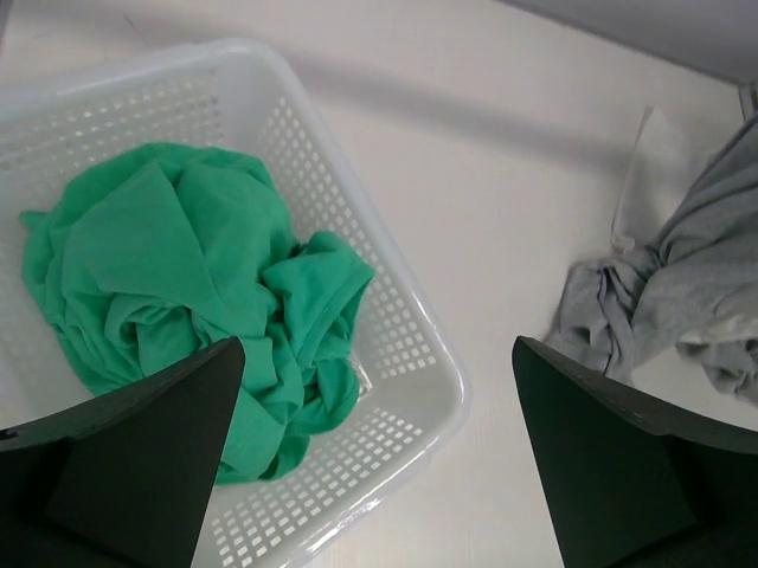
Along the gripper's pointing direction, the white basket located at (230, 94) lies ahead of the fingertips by 281 millimeters.
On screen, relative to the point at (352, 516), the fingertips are higher.
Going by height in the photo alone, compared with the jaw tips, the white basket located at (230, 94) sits higher.
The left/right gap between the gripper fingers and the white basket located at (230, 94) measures 122 millimeters left.
